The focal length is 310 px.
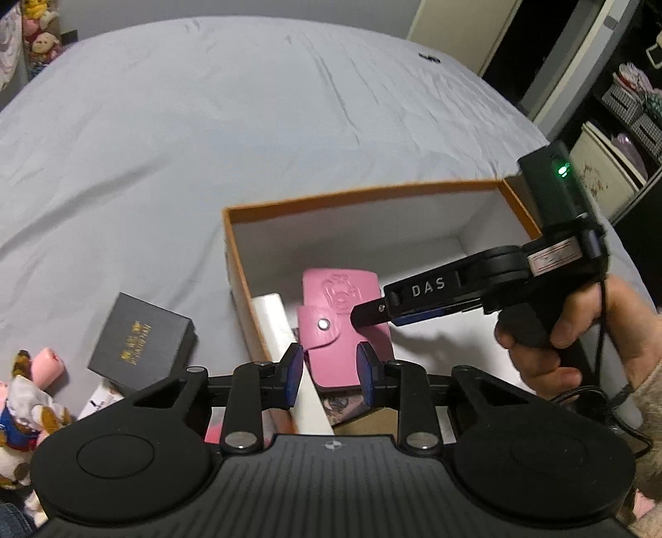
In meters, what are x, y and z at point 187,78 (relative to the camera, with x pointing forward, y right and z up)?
(0.463, -0.287, 0.388)

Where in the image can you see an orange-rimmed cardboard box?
(360,192)

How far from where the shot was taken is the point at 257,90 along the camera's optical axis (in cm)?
47.7

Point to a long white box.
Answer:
(273, 319)

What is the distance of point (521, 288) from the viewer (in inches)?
5.15

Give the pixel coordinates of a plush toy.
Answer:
(24,397)

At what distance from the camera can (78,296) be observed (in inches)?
8.94

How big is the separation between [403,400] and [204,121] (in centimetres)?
47.1

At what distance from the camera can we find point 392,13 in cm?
136.1

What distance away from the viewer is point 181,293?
26.1 centimetres

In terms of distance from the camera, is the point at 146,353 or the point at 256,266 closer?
the point at 146,353

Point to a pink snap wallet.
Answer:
[343, 315]

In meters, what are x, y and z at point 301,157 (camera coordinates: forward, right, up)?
(0.397, -0.045, 0.162)

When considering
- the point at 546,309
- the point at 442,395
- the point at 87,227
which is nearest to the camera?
the point at 442,395

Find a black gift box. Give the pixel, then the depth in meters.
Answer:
[140,343], 0.200 meters

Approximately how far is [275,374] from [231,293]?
0.192 metres

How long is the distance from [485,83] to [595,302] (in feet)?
4.213

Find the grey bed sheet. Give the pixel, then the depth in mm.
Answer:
[248,104], 444 mm

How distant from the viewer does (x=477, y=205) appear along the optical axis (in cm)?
30.9

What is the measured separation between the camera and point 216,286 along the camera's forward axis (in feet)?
0.902

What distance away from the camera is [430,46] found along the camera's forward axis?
1592 millimetres

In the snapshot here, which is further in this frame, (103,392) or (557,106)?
(557,106)

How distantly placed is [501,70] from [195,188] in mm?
2901
